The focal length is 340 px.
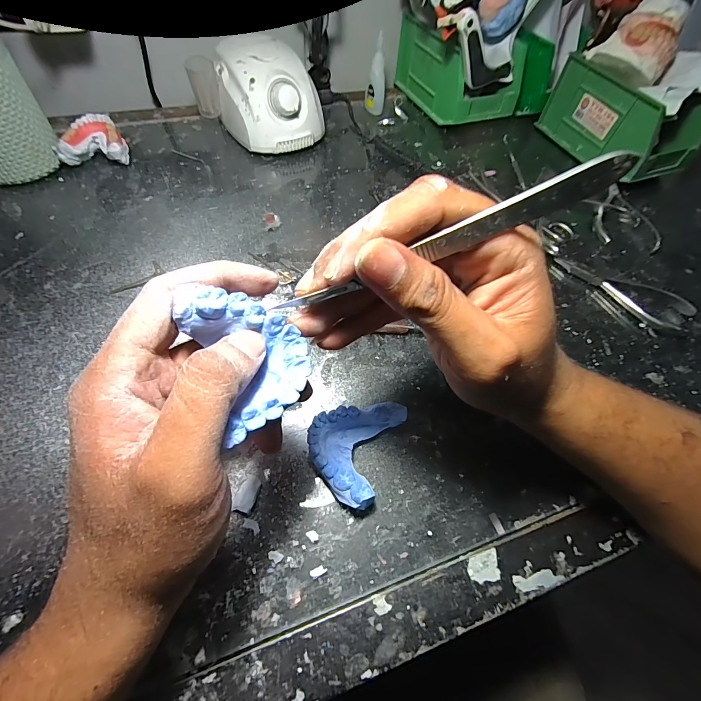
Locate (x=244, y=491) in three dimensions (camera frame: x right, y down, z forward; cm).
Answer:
(-6.5, 8.7, 21.2)

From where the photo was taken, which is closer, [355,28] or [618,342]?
[618,342]

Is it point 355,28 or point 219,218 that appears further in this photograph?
point 355,28

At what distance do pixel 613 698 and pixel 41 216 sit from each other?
136.7cm

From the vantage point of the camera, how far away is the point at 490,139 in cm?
47.2

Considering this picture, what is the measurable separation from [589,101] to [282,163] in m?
0.393

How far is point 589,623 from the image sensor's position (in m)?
0.830

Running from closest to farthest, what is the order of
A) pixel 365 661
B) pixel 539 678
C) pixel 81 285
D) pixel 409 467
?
pixel 365 661, pixel 409 467, pixel 81 285, pixel 539 678

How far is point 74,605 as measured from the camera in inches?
4.64

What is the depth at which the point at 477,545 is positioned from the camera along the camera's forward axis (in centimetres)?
21.3

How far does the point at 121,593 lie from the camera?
0.382ft

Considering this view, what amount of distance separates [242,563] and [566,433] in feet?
0.630

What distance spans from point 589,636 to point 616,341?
938 mm

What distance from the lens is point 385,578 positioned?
0.200 meters

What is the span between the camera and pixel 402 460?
237 mm

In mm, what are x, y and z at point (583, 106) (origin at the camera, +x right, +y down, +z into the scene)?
(298, -313, 439)

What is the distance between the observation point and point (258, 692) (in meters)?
0.172

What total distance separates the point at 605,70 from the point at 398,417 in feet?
1.626

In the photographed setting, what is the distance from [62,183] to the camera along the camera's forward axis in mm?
366

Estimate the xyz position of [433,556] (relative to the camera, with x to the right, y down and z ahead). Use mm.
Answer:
(50, 125, 207)

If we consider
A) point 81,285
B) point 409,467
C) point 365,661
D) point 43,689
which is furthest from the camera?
point 81,285

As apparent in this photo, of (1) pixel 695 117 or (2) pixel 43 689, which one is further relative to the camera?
(1) pixel 695 117

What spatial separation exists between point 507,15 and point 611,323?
0.381 metres
